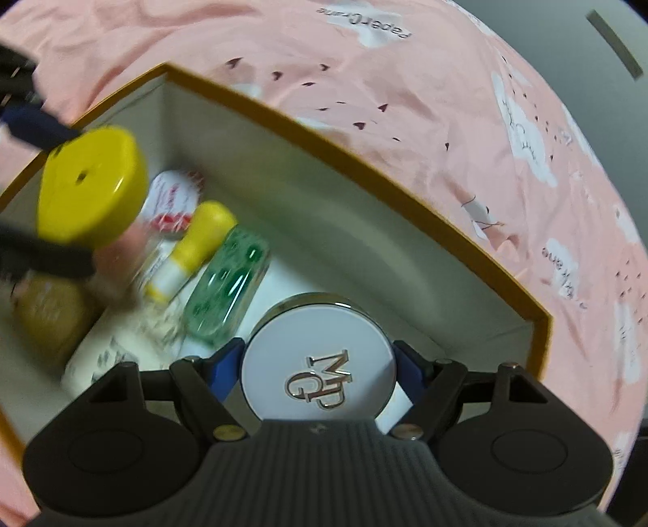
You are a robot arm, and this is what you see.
(1) Roughly how far is the spot at pixel (453, 400) from the spot at pixel (402, 515) in the actual scene in centimetres? Just the number.
Solution: 4.4
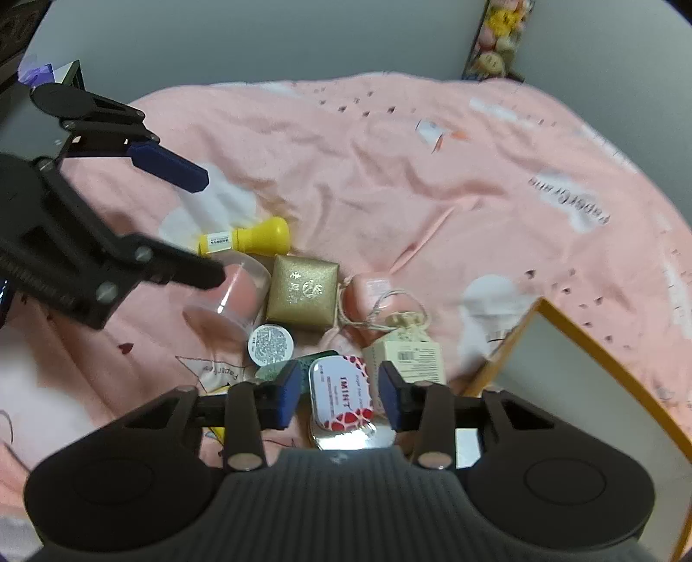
(2) Roughly how far is the spot at pixel (561, 268) from the spot at pixel (106, 207) in the actual scene in centimetres? Just the number.
Solution: 49.1
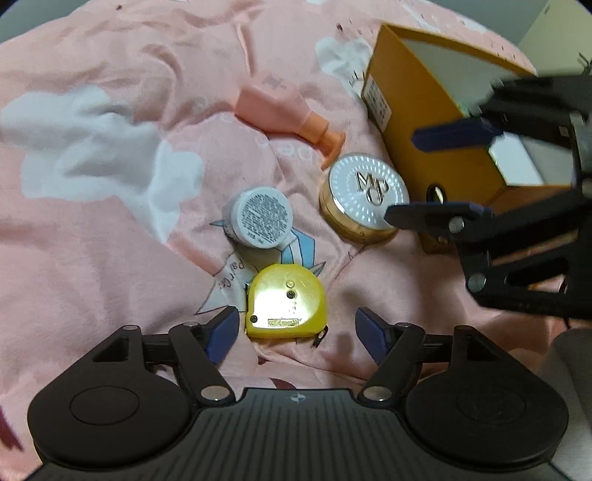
(3) Roughly how far is the spot at pixel (383, 245) from the spot at pixel (316, 350) in the actual scene in centimetres? Just the number.
Solution: 9.9
